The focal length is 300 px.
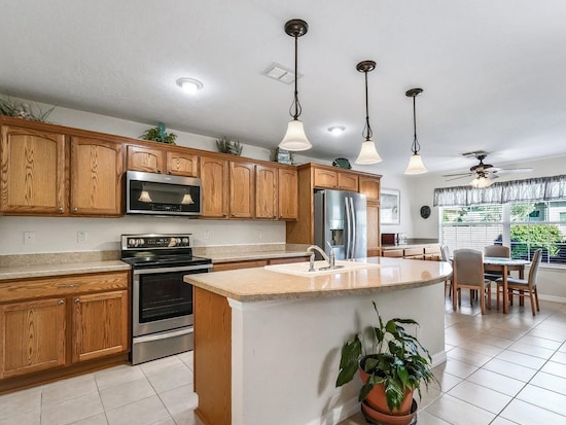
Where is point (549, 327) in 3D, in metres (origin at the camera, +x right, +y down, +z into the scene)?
(3.29, 1.43, 3.51)

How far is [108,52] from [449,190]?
6200 mm

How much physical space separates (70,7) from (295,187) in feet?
9.97

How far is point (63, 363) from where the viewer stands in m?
2.50

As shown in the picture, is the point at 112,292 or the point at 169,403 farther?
the point at 112,292

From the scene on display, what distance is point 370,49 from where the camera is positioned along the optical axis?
207cm

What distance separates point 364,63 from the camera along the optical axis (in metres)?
2.22

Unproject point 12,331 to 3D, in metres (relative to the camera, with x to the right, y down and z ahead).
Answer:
(-2.03, 0.90, 2.33)

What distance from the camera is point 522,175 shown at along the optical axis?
522 cm

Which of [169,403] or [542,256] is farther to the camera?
[542,256]

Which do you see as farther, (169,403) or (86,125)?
(86,125)

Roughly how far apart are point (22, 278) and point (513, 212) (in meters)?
7.02

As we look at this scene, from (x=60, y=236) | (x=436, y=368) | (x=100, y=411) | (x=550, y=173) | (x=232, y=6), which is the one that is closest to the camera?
(x=232, y=6)

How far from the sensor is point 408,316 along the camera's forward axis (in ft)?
7.65

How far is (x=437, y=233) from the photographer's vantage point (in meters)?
6.42

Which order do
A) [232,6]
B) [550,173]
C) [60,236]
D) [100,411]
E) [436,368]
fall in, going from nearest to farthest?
[232,6] < [100,411] < [436,368] < [60,236] < [550,173]

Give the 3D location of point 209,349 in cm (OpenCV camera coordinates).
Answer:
(-44, 83, 181)

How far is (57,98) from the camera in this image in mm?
2923

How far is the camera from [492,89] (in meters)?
2.60

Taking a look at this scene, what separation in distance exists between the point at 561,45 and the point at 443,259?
3676 mm

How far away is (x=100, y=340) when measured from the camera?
2660 mm

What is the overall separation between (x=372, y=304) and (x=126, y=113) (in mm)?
3077

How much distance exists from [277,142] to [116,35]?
246 cm
